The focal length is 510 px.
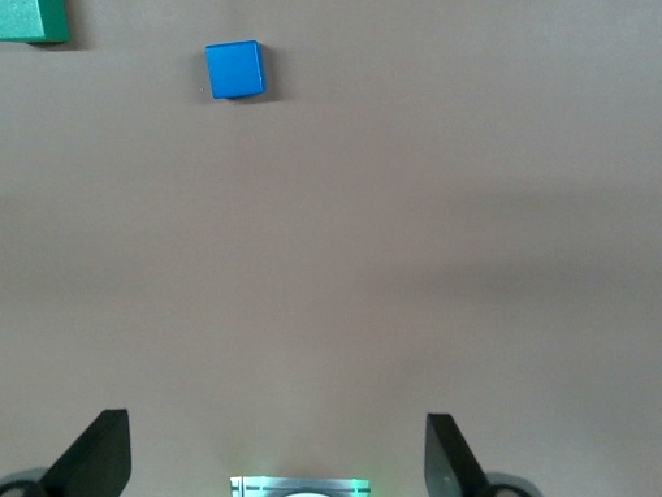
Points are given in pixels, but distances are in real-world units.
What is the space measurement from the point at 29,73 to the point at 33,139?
2.75 inches

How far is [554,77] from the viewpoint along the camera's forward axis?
1.750 feet

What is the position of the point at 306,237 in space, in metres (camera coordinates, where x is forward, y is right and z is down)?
(0.584, -0.029, -0.013)

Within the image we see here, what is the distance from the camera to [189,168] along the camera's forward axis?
553mm

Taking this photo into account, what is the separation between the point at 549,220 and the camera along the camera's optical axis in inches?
23.06

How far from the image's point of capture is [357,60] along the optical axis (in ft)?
1.712

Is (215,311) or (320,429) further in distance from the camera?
(320,429)

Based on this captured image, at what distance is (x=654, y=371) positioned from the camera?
0.655 metres

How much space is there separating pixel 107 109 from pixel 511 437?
0.648 meters

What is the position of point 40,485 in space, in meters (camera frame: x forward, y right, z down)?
(0.109, -0.064, 0.052)

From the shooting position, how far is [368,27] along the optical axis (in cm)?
51.2

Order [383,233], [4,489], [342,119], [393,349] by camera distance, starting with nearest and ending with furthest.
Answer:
[4,489]
[342,119]
[383,233]
[393,349]

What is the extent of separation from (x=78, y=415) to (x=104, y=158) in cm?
34.8

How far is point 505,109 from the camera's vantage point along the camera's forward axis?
543 mm

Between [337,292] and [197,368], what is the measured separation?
206 mm

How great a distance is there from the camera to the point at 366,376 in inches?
25.46

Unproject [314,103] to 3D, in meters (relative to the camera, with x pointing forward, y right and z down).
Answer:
(0.535, -0.018, -0.155)

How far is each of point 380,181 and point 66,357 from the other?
44.8 centimetres

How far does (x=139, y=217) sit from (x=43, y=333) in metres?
0.203

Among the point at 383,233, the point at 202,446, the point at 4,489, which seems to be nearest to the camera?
the point at 4,489

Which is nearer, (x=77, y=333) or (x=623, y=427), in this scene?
(x=77, y=333)

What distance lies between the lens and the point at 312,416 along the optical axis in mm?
665

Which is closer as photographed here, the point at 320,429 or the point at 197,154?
the point at 197,154
